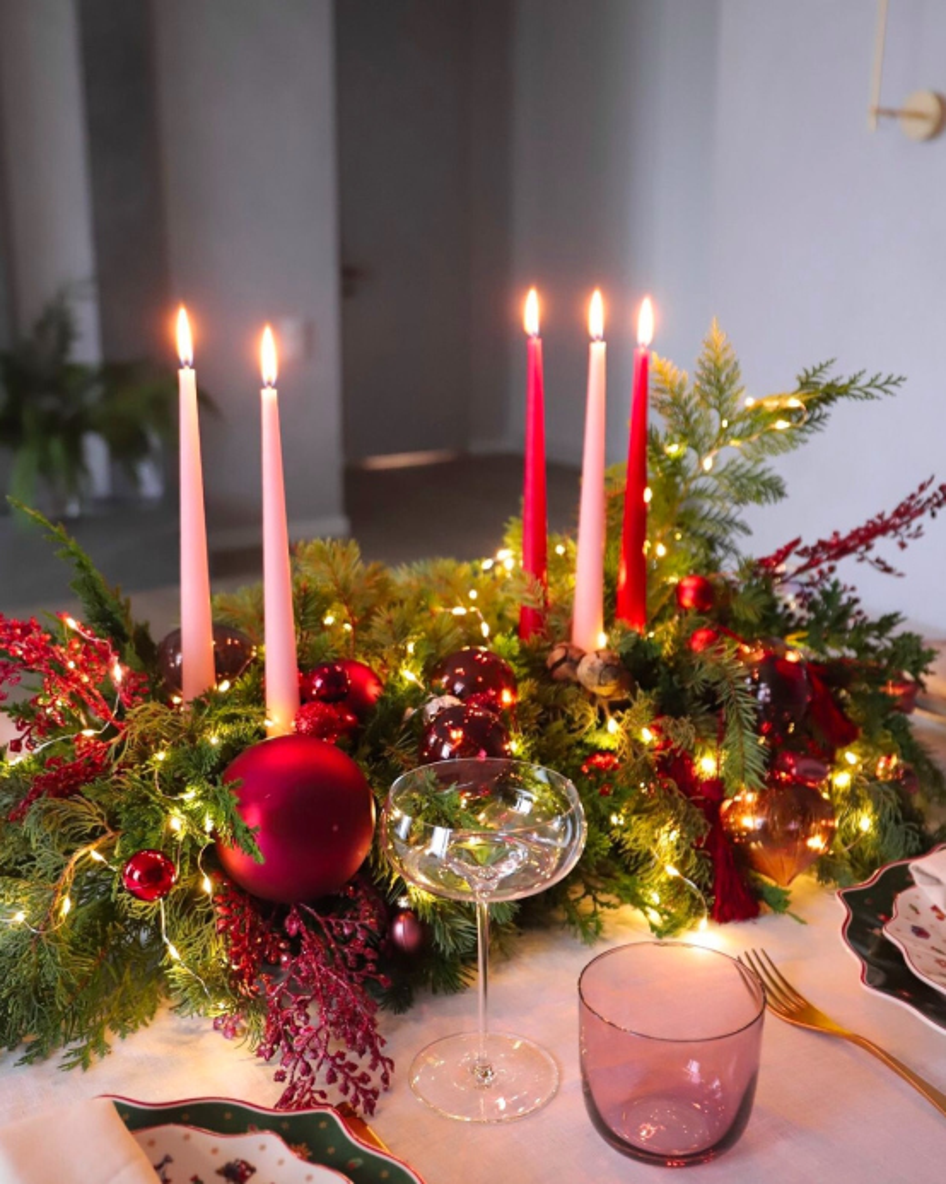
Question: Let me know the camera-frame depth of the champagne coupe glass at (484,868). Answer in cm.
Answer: around 87.2 centimetres

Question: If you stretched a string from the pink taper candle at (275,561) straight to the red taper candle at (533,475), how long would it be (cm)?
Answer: around 20.3 centimetres

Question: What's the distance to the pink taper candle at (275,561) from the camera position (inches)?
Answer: around 38.0 inches

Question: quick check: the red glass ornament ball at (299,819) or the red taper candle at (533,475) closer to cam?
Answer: the red glass ornament ball

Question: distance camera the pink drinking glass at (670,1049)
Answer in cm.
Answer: around 80.3 centimetres

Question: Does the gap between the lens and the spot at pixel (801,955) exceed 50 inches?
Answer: no

